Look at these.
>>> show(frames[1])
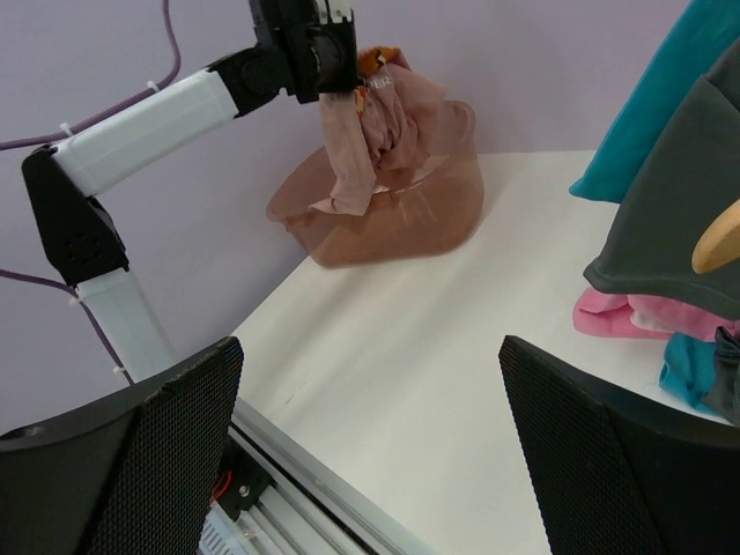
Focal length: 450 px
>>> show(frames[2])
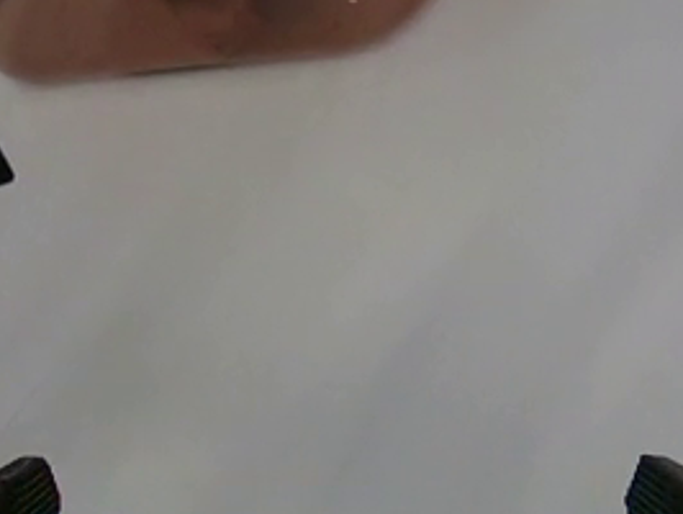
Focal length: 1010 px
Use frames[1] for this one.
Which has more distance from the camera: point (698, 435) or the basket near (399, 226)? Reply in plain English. Looks like the basket near (399, 226).
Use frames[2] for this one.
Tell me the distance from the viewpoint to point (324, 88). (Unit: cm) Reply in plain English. Roughly 62.3 centimeters.
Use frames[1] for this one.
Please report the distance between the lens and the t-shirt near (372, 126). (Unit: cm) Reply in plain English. About 63.2 centimeters.
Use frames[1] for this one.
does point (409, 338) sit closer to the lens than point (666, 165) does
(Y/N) N
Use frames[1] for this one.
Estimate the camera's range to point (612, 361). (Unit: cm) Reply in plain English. The camera is 50.3 centimeters from point (612, 361).
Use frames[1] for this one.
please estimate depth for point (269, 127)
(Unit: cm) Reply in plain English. 93.4 centimeters or so.
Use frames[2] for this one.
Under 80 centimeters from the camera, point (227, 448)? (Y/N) Y
